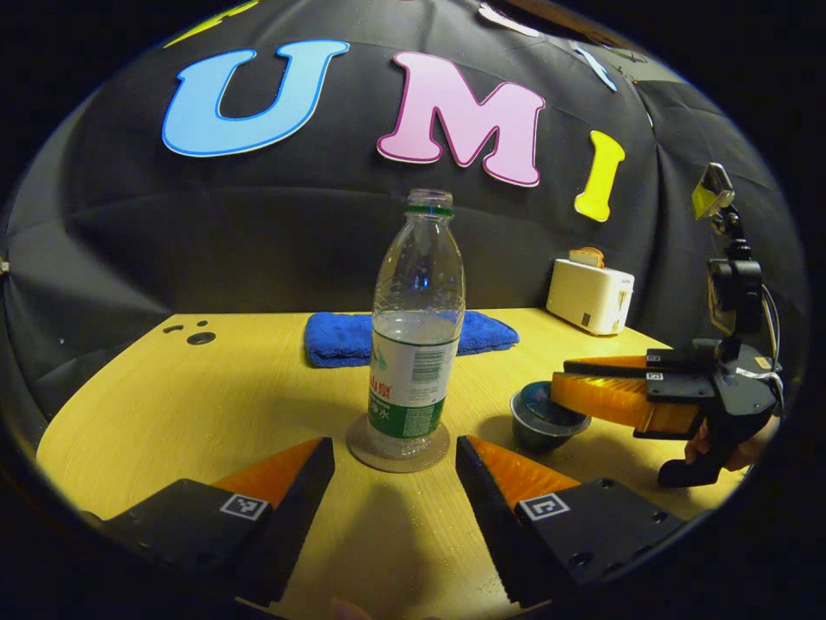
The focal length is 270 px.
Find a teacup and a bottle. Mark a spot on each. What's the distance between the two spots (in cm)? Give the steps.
Teacup: pixel (545, 420), depth ≈ 18.1 cm
Bottle: pixel (416, 331), depth ≈ 15.6 cm
Difference in the image plane ≈ 13.9 cm
Depth difference = 18.1 − 15.6 = 2.5 cm
Total distance = √(difference in the image plane² + depth difference²) = √(13.9² + 2.5²) = 14.1 cm
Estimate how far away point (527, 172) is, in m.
0.431
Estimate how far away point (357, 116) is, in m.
0.320
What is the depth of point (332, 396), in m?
0.289
